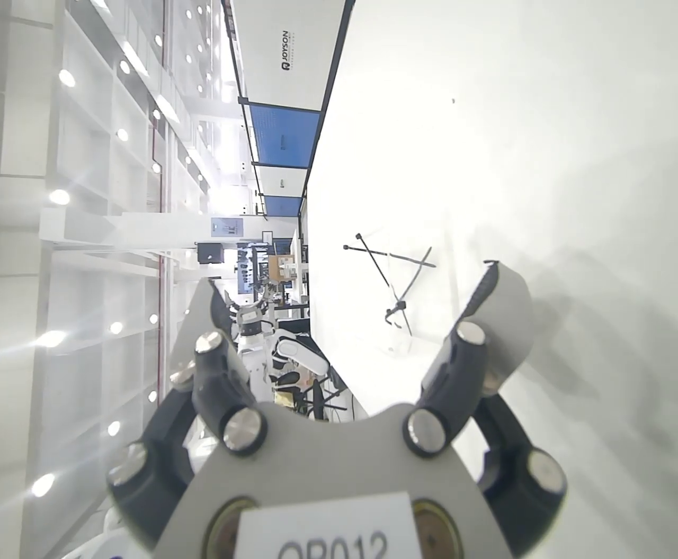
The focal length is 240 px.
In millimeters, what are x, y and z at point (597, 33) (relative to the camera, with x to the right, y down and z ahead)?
(84, -79, 80)

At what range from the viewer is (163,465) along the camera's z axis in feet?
0.207

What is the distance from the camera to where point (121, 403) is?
3564mm

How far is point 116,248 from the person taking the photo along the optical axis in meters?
3.250

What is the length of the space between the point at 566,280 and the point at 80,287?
15.598ft

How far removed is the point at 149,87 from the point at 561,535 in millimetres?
5915

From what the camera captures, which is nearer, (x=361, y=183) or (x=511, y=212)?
(x=511, y=212)

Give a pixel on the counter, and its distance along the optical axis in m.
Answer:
(502, 132), 0.117 m

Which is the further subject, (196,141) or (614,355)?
(196,141)

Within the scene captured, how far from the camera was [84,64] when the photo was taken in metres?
3.033

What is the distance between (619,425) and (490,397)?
0.142ft

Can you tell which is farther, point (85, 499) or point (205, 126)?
point (205, 126)

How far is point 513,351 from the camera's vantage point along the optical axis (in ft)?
0.245

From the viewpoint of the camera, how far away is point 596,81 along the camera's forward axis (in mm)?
82

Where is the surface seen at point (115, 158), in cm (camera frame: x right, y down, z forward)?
(-358.0, -155.9, 354.2)

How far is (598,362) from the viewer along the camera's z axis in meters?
0.084

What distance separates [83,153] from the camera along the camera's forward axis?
311.0 centimetres

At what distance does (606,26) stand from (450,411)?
13.3 cm

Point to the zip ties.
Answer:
(383,276)
